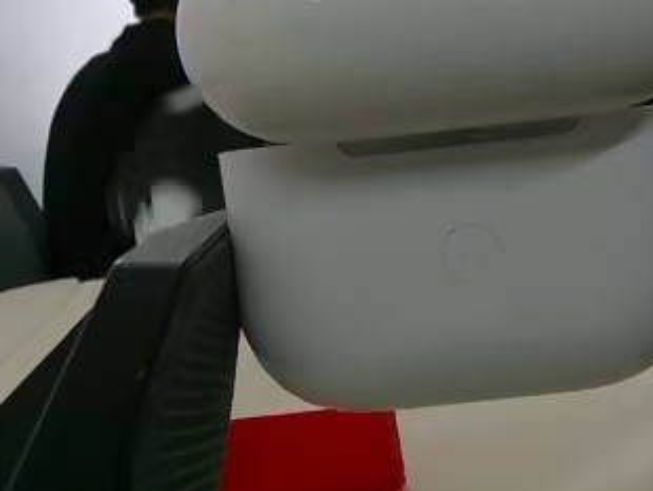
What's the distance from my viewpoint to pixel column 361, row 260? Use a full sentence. The estimated depth of pixel column 361, row 260 from the camera is 8.7 cm.
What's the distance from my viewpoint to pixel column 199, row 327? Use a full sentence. The estimated depth of pixel column 199, row 327 from the camera is 8.0 cm.
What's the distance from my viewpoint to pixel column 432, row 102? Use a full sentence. The estimated depth of pixel column 432, row 102 from the camera is 7.7 cm.
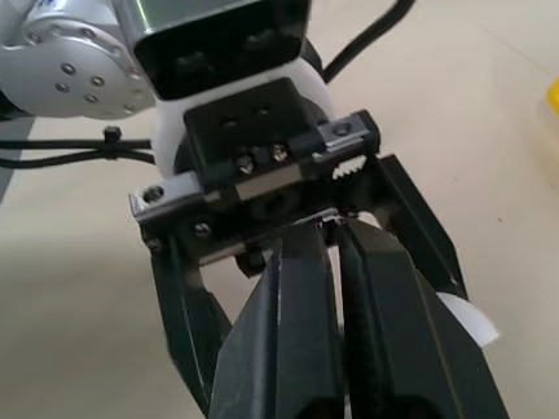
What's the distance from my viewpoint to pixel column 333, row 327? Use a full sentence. The estimated depth of pixel column 333, row 327 from the camera is 6.4 cm.
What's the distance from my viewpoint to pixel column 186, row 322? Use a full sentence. The estimated depth of pixel column 186, row 322 from the camera is 13.0 cm.
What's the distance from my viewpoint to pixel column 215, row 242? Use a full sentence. The estimated depth of pixel column 215, row 242 from the camera is 14.9 cm.
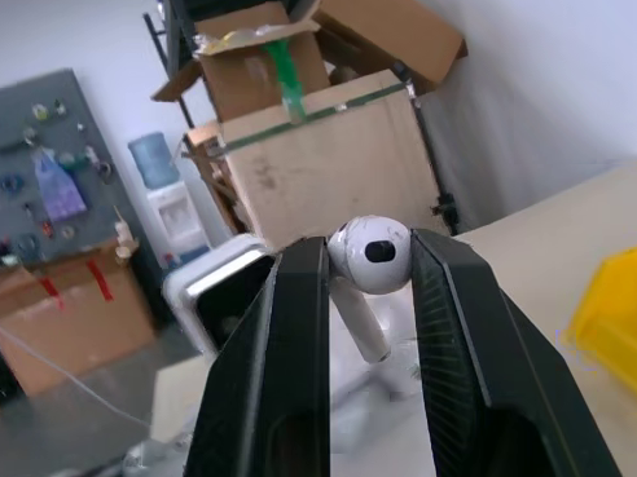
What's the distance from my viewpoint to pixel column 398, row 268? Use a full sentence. The estimated depth of pixel column 398, row 268 from the camera is 9.8 cm.
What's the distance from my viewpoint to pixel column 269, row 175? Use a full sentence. The estimated depth of pixel column 269, row 175 from the camera is 111.5 cm.
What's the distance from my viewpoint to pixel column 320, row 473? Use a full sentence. The estimated depth of pixel column 320, row 473 from the camera is 6.4 cm.
